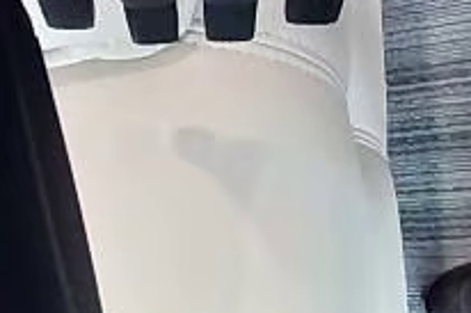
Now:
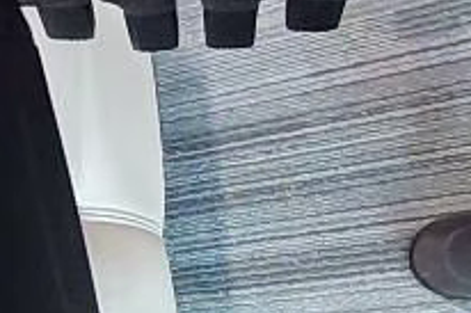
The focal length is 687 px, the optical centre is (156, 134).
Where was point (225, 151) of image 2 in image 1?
[443, 91]
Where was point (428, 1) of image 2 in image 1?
out of view
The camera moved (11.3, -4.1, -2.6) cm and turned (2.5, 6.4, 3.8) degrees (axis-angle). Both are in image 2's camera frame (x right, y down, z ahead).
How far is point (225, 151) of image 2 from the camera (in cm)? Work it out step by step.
Match in image 1: (443, 91)
Lens distortion: small
Corrected for the turn = (443, 91) rotated by (-2.5, -6.4, -3.8) degrees = (354, 106)
Parallax in x = 354 − 225 = 129 px
Pixels from centre = 354 − 156 = 198 px
Depth = (focal length × move right − pixels from centre × move ahead) / parallax = (687 × 11.3 − 198 × (-2.6)) / 129 = (7763.1 − (-514.8)) / 129 = 8277.9 / 129 = 64.2 cm
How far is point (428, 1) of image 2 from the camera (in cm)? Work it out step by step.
Match in image 1: out of view, so can't triangulate
Estimated depth ≈ 61.3 cm
